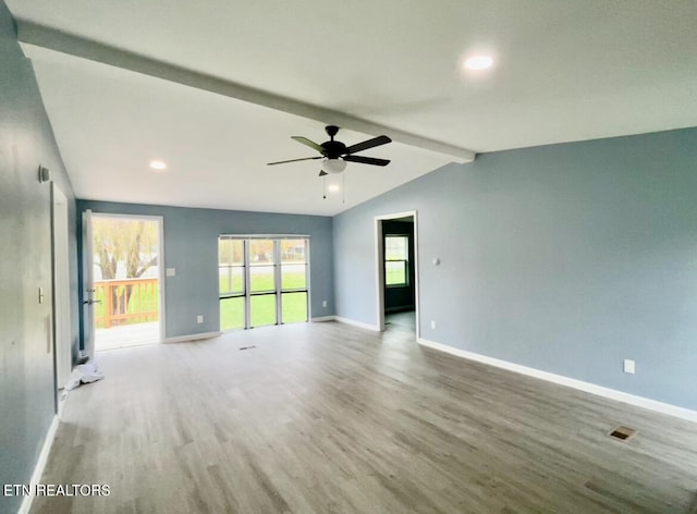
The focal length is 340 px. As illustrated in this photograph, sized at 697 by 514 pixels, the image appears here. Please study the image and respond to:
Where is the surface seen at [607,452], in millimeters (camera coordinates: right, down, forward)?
(1917, 1449, 2531)

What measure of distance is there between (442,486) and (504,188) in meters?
3.50

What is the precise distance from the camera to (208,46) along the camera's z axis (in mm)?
2084

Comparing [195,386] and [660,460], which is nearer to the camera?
[660,460]

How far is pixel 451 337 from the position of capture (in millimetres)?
5105

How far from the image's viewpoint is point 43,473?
2342mm

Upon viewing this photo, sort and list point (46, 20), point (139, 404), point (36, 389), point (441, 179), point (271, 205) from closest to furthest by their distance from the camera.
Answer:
point (46, 20) → point (36, 389) → point (139, 404) → point (441, 179) → point (271, 205)

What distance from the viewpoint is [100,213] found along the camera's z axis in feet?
18.0

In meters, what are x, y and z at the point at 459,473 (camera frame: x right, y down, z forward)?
(0.75, 1.46, 2.31)

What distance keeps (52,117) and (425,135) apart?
3.51 meters

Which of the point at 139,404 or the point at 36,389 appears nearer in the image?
the point at 36,389

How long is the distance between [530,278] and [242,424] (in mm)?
3551

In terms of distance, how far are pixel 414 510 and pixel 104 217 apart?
601 cm

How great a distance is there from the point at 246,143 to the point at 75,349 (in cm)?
382

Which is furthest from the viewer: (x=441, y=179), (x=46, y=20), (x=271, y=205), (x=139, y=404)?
(x=271, y=205)

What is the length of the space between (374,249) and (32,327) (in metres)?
5.13

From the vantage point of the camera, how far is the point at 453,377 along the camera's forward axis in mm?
4105

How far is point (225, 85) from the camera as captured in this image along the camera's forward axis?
256 cm

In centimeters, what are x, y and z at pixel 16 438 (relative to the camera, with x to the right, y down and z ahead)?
(-177, 97, 182)

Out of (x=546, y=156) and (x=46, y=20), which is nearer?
(x=46, y=20)

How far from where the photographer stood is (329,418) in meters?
3.10

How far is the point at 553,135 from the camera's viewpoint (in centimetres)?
358

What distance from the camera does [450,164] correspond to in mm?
5043
